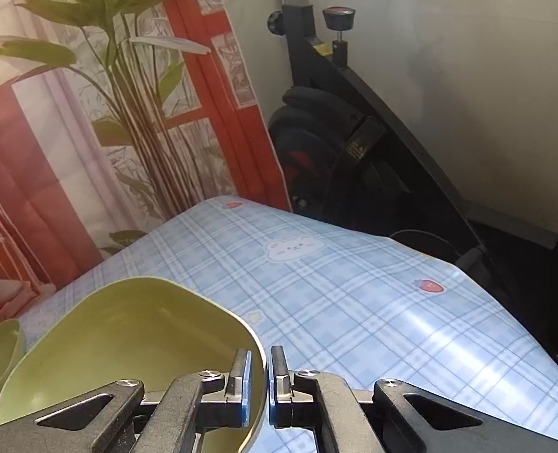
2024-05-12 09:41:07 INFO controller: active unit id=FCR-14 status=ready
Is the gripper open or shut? Nearly shut
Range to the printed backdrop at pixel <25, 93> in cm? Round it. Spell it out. Forty-six centimetres
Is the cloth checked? Yes, the cloth has a blue and white checked pattern.
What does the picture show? A gripper is over a yellow-green bowl on a blue checked cloth, with a printed plant backdrop and a black exercise machine behind.
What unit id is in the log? The unit id in the log is FCR-14.
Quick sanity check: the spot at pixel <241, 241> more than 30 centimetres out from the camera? Yes
